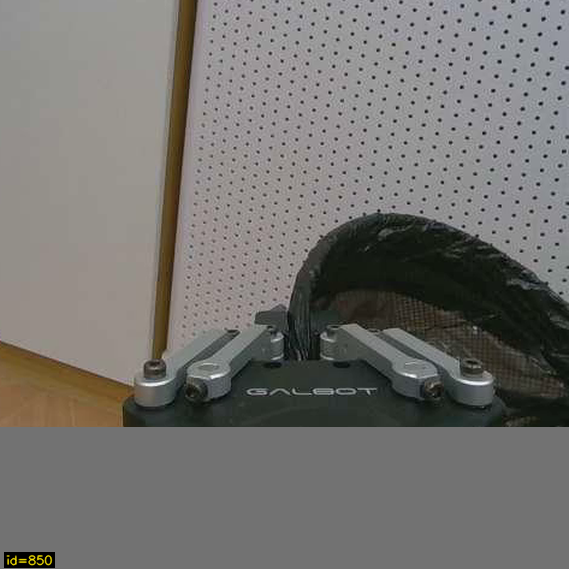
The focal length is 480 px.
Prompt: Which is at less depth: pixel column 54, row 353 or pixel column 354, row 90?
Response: pixel column 354, row 90

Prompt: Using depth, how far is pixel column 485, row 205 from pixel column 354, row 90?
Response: 21.3 cm

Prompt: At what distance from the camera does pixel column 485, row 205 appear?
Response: 57.5 cm

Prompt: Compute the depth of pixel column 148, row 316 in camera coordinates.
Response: 75.1 cm

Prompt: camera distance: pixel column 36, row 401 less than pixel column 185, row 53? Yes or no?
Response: no

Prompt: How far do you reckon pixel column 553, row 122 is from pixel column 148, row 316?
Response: 62.3 cm

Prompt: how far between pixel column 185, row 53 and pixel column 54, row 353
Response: 55.8 cm

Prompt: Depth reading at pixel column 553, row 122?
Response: 54.3 cm

